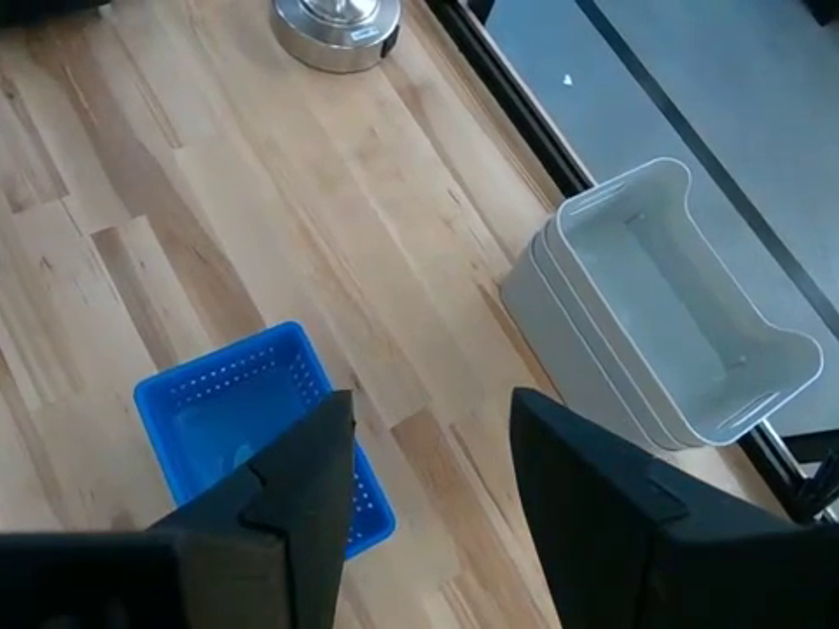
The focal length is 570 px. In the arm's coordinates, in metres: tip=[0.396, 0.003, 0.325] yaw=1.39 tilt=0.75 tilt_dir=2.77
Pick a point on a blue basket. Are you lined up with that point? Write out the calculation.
Blue basket: at (221, 404)
Spot straight below the gripper: (319, 505)
Gap right in the image ≈ -0.076 m
Gap up in the image ≈ 0.070 m
Image right, in the arm's axes = (cos(yaw), sin(yaw)) = (cos(1.39), sin(1.39)) = (0.180, 0.984)
Image up, in the arm's axes = (-sin(yaw), cos(yaw)) = (-0.984, 0.180)
Move = gap right × image right + gap up × image up = -0.076 × (0.180, 0.984) + 0.070 × (-0.984, 0.180) = (-0.083, -0.062) m
New position = tip + move = (0.396, 0.003) + (-0.083, -0.062) = (0.313, -0.059) m
Distance to move = √((-0.083)² + (-0.062)²) = 0.104 m
Lined up (within 0.02 m)? 0.104 ≥ 0.02, so no
